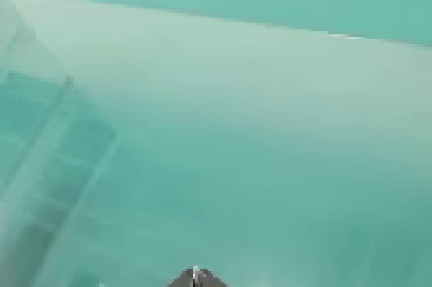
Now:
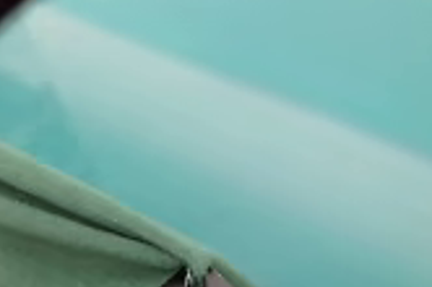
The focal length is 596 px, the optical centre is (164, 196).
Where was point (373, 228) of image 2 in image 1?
[358, 132]
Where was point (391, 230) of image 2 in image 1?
[377, 131]
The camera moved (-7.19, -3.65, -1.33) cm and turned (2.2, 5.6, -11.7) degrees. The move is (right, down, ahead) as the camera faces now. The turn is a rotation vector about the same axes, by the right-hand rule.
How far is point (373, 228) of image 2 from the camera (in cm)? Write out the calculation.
Same point in image 1: (358, 132)
Lens distortion: small
With the camera's turn undone = (358, 132) rotated by (-2.2, -5.6, 11.7) degrees = (302, 190)
Disparity in x = 302 - 373 = -71 px
Pixels from centre = 302 - 164 = 138 px
Depth = (focal length × move right - pixels from centre × move ahead) / disparity = (596 × (-7.19) - 138 × (-1.33)) / (-71) = (-4285.24 - (-183.54)) / (-71) = -4101.7 / (-71) = 57.8 cm
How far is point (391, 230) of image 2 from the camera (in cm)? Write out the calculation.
Same point in image 1: (377, 131)
Lens distortion: small
With the camera's turn undone = (377, 131) rotated by (-2.2, -5.6, 11.7) degrees = (319, 193)
Disparity in x = 319 - 391 = -72 px
Pixels from centre = 319 - 164 = 155 px
Depth = (focal length × move right - pixels from centre × move ahead) / disparity = (596 × (-7.19) - 155 × (-1.33)) / (-72) = (-4285.24 - (-206.15)) / (-72) = -4079.09 / (-72) = 56.7 cm
